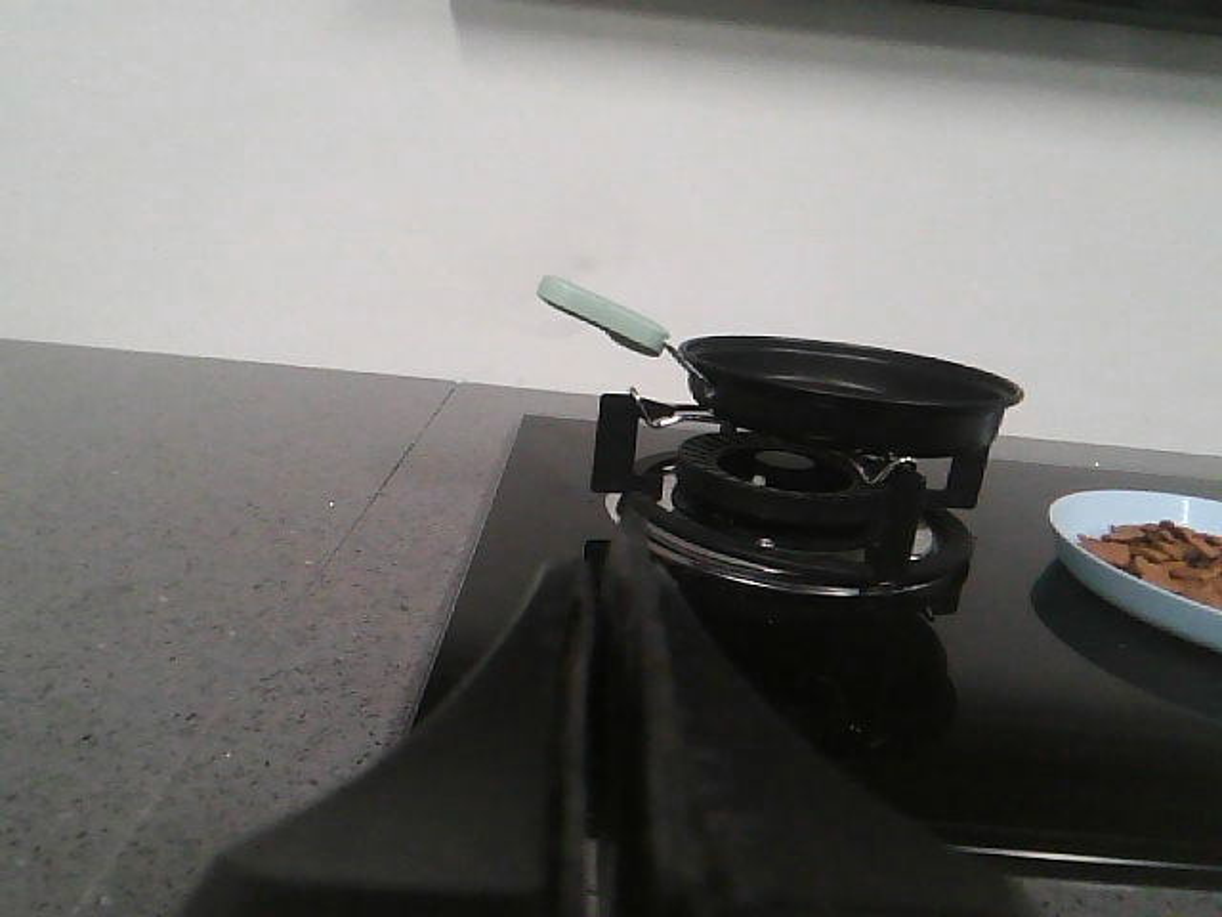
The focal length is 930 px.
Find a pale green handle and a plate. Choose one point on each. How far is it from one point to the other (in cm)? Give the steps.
Pale green handle: at (631, 329), depth ≈ 41.7 cm
Plate: at (1079, 514), depth ≈ 52.2 cm
Offset across the image ≈ 26.7 cm
Depth offset = 52.2 - 41.7 = 10.5 cm
Distance = sqrt(offset across the image^2 + depth offset^2) = sqrt(26.7^2 + 10.5^2) = 28.7 cm
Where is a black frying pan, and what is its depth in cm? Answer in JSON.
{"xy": [919, 421], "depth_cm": 39.9}
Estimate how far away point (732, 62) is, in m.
0.688
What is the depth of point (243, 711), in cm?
29.8
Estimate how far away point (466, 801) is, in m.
0.064
